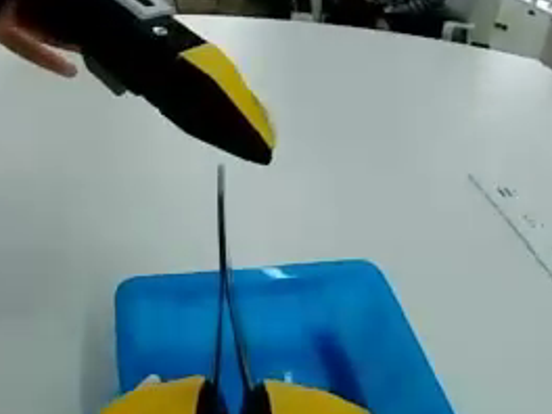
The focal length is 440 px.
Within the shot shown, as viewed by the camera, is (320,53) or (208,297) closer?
(208,297)

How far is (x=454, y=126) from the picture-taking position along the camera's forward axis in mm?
481

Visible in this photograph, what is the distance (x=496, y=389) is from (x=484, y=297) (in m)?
0.073

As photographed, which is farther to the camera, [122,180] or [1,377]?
[122,180]

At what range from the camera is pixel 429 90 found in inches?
21.90

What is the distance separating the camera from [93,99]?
0.396 meters

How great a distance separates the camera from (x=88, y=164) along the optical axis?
31.5cm

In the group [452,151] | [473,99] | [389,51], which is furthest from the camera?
[389,51]

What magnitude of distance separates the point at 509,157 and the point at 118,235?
40.9cm

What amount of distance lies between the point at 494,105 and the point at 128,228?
1.735 feet

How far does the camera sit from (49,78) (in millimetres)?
421

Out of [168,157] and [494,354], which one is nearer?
[494,354]

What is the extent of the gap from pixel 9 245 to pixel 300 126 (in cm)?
27.6

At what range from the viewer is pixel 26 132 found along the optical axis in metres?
0.334

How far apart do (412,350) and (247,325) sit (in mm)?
79

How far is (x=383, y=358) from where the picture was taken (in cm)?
19.2

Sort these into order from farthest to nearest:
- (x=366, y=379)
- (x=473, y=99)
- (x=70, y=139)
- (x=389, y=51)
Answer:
(x=389, y=51) > (x=473, y=99) > (x=70, y=139) > (x=366, y=379)

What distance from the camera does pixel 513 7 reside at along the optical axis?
274.4 cm

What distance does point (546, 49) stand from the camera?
2.442 meters

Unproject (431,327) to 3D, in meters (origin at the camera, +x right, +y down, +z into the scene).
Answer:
(0.095, 0.073, 0.250)

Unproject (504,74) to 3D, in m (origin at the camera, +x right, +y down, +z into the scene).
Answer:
(0.434, -0.240, 0.721)

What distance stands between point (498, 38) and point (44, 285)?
3.650 meters

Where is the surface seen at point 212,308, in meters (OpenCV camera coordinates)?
(-0.028, 0.046, 0.195)
